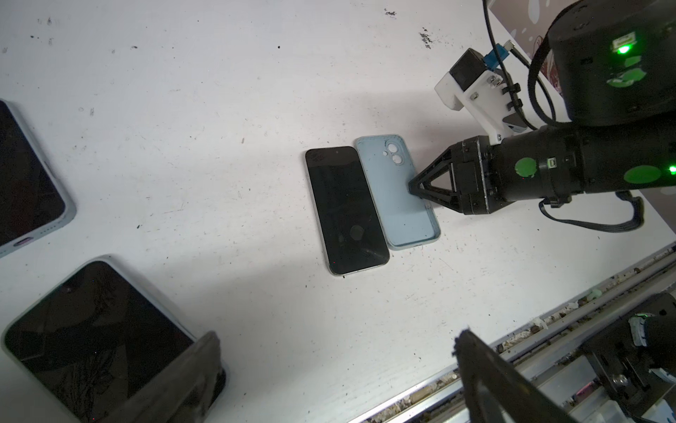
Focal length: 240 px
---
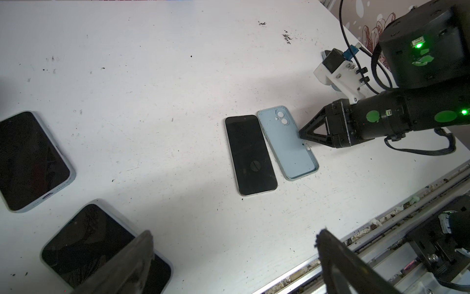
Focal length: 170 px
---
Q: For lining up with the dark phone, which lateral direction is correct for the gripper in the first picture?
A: left
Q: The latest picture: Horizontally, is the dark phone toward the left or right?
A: left
